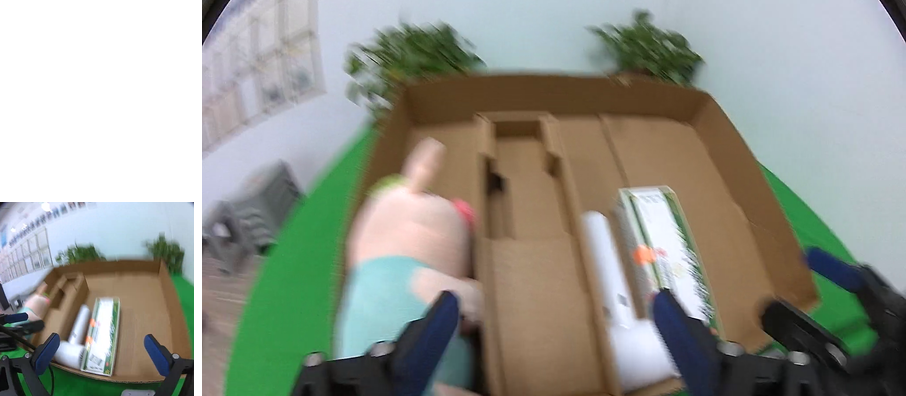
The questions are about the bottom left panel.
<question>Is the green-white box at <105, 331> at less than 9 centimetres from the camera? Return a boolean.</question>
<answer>False</answer>
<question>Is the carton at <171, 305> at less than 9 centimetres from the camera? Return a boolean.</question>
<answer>False</answer>
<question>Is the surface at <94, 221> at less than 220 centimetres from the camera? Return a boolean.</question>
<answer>True</answer>
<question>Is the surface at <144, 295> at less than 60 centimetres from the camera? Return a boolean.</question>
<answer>True</answer>
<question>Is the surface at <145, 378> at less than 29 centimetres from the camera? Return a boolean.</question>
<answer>True</answer>
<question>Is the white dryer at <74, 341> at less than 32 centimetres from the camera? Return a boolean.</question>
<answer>True</answer>
